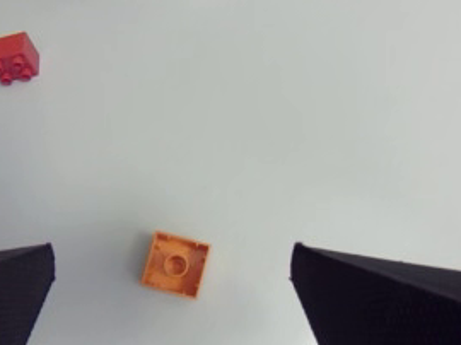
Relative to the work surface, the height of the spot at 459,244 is 0.0 centimetres.
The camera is 23.3 centimetres above the work surface.
